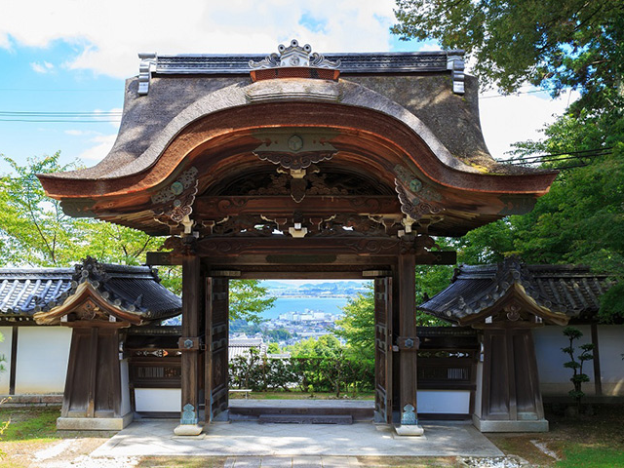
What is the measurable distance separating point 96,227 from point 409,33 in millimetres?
9524

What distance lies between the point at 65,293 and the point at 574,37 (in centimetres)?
1269

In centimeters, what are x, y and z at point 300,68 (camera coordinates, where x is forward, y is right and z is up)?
(615, -13, 194)

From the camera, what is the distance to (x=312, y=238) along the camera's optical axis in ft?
25.6

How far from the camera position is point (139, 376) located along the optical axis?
812 cm

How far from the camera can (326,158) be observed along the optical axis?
6.39m

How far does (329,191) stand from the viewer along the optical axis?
24.3ft

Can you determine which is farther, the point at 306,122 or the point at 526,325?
the point at 526,325

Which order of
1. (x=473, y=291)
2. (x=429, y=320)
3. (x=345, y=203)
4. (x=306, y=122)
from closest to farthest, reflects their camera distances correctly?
(x=306, y=122)
(x=345, y=203)
(x=473, y=291)
(x=429, y=320)

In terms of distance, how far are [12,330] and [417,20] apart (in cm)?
1012

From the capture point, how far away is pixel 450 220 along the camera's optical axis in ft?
26.8

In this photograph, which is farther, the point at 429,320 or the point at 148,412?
the point at 429,320

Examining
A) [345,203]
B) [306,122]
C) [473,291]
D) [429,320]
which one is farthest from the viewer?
[429,320]

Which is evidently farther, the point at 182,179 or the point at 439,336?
the point at 439,336

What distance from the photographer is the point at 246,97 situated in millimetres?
5991

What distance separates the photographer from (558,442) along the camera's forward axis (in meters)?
7.04

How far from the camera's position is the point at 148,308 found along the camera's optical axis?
8227mm

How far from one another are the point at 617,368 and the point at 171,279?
9942 millimetres

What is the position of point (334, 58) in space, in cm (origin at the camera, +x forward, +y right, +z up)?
(854, 37, 285)

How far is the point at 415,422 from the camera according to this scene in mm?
7239

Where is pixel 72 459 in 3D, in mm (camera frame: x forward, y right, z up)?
(6217, -2868, -2703)

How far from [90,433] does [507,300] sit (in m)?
6.15

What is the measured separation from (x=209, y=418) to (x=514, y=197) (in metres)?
5.21
